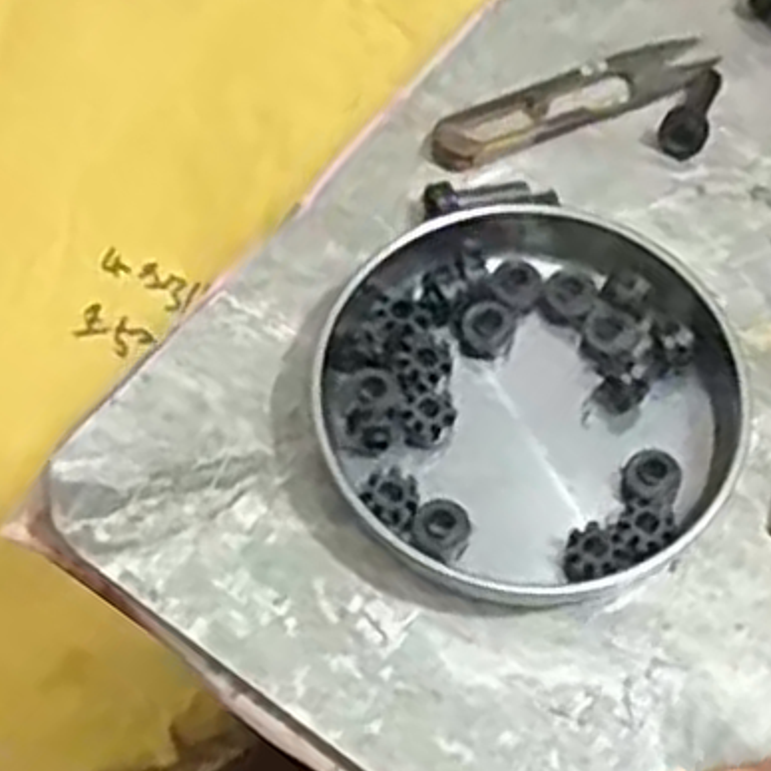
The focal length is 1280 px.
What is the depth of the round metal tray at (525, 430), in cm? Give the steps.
Endpoints: (308, 403), (745, 403)
Physical size ≈ 14.7 cm
Size in the image = 745 − 308 = 437 px
Depth = focal length × physical size / size in the image = 1280 × 14.7 / 437 = 43.1 cm
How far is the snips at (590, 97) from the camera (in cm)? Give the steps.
Endpoints: (441, 117), (712, 102)
Physical size ≈ 10.3 cm
Size in the image = √((712 − 441)² + (117 − 102)²) = 271 px
Depth = focal length × physical size / size in the image = 1280 × 10.3 / 271 = 48.6 cm
